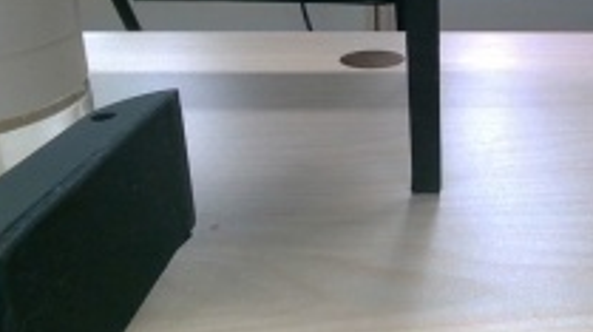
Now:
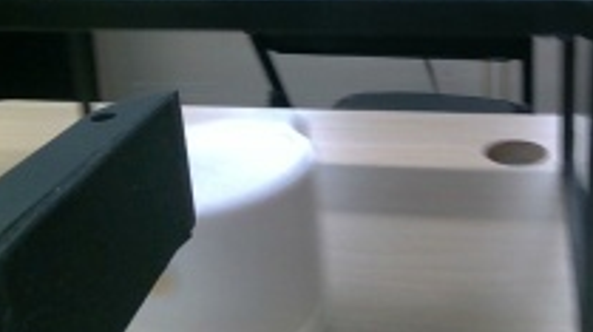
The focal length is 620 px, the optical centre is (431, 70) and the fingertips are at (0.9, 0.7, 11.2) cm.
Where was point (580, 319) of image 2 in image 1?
[416, 174]
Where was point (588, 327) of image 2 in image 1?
[419, 184]
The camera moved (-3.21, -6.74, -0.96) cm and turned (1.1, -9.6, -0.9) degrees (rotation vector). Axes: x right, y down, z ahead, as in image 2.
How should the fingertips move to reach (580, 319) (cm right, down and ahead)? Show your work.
In image 1: (416, 174)
Lens distortion: small
Without the rotation = (416, 174) rotated by (-1.1, 9.6, 0.9) degrees = (519, 188)
Parallax in y = 188 − 319 = -131 px
Pixels from centre = 188 − 70 = 118 px
Depth = (focal length × move down − pixels from centre × move ahead) / parallax = (620 × (-6.74) − 118 × (-0.96)) / (-131) = (-4178.8 − (-113.28)) / (-131) = -4065.52 / (-131) = 31.0 cm
Right of the camera = (x − centre x) × depth / focal length = (580 − 431) × 31.0 / 620 = 7.5 cm
Down from the camera = (y − centre y) × depth / focal length = (319 − 70) × 31.0 / 620 = 12.4 cm
Offset = (right, down, depth) − fingertips = (7.5, 12.4, 31.0) − (0.9, 0.7, 11.2) = (6.6, 11.7, 19.8) cm
If I closed now, would that point be between the fingertips? no
